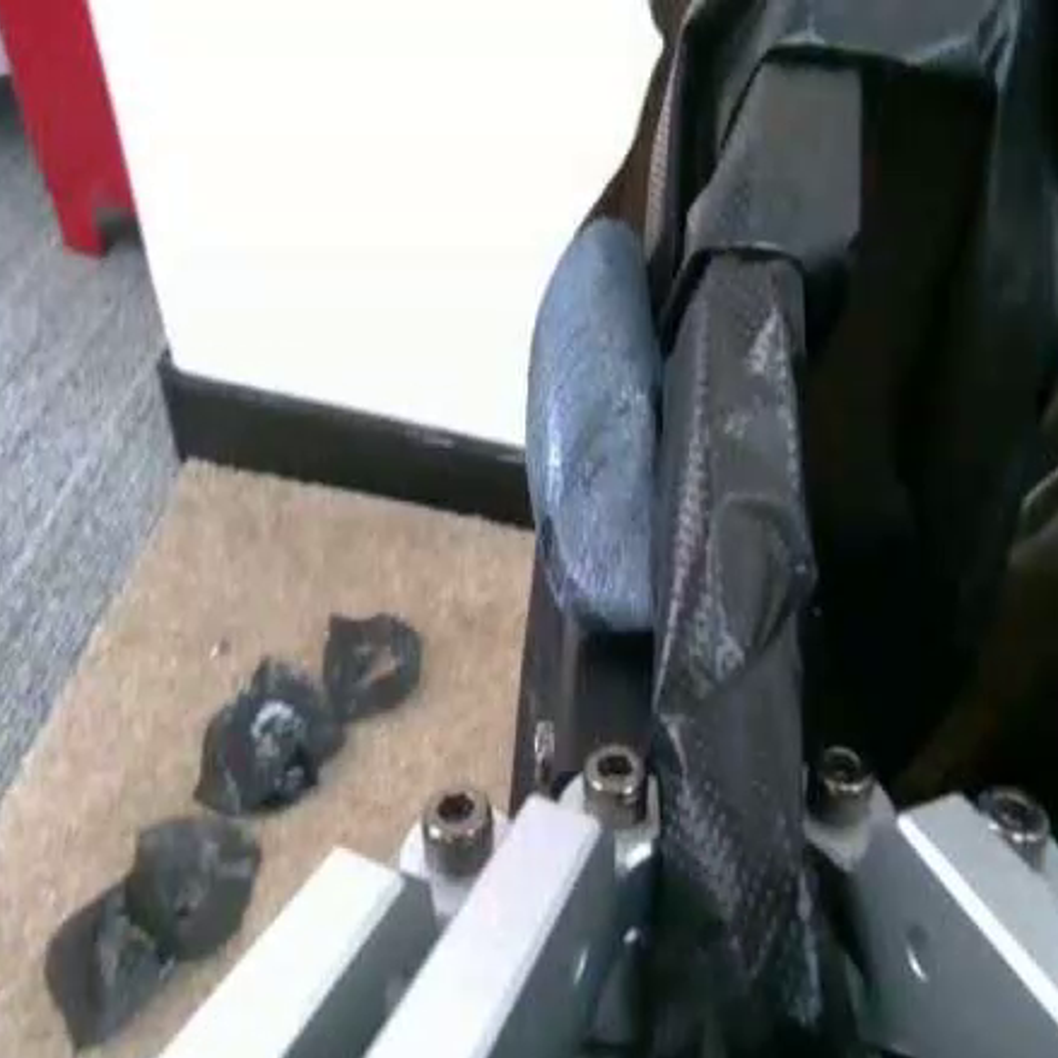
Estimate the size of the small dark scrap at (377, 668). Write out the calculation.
Physical size ≈ 5.9 cm
Edge pixels: (324, 668), (420, 668)
Size in pixels = 420 - 324 = 96 px
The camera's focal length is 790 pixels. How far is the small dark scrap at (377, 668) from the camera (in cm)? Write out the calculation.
Distance from the camera = focal length × physical size / size in pixels = 790 × 5.9 / 96 = 48.6 cm
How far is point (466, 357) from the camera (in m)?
0.51
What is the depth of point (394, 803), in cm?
45.2
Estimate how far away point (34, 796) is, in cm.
42.3
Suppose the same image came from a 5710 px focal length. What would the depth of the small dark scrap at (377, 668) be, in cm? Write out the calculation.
Distance from the camera = focal length × physical size / size in pixels = 5710 × 5.9 / 96 = 350.9 cm
